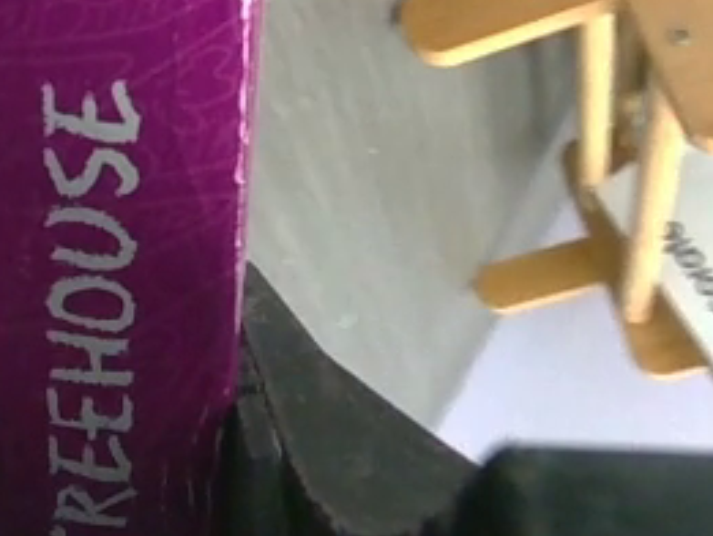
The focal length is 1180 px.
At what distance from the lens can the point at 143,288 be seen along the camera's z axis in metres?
0.092

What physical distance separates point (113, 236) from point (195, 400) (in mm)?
17

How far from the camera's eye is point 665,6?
1.310ft

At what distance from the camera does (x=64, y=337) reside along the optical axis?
0.305 feet

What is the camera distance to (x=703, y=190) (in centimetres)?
67.1

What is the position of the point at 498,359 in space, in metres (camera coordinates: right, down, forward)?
(0.095, 0.063, 0.884)

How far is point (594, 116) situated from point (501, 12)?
0.193 meters

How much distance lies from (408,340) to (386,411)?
565 millimetres

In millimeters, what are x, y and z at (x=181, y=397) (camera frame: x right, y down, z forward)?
(-15, 11, 97)

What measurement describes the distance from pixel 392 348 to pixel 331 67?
275mm

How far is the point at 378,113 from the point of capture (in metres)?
0.445

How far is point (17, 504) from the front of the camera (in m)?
0.100

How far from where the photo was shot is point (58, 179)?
86 millimetres

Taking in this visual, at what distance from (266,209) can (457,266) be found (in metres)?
0.302

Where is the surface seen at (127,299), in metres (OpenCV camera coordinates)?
(-0.018, 0.003, 0.092)

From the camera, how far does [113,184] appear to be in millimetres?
87

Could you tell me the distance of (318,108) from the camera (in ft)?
1.278
